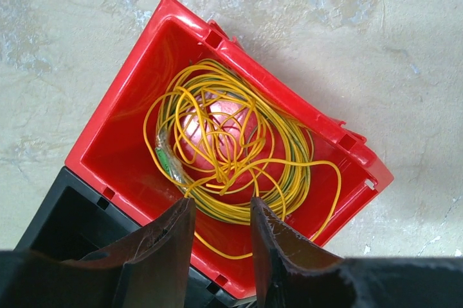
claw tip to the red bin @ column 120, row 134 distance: 0.088m
